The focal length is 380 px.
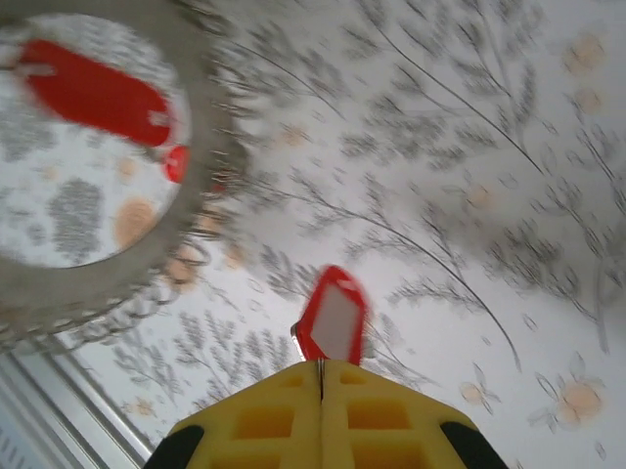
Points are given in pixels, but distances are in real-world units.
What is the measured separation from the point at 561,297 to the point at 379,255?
0.259 ft

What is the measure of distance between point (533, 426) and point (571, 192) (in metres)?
0.101

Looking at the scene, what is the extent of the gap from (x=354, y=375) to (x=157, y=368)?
20.5cm

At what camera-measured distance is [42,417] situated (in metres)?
0.293

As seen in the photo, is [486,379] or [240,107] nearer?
[486,379]

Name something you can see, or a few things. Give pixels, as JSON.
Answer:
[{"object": "red tag", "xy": [334, 319]}, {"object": "keyring", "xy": [98, 93]}]

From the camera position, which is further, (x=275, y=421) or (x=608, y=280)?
(x=608, y=280)

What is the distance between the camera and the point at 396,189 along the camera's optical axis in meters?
0.182

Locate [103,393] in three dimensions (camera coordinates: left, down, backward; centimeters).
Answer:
(14.9, 11.2, -26.5)

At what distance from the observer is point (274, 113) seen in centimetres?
20.5

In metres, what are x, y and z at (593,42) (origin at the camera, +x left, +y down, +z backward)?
(-0.110, -0.076, -0.150)

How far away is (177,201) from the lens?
231 mm

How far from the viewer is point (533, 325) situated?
0.532 feet

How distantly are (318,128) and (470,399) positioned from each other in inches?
5.85

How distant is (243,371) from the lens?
0.721 feet

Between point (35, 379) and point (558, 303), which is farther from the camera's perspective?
point (35, 379)

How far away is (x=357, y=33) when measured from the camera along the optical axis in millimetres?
186

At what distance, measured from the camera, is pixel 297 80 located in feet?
0.651
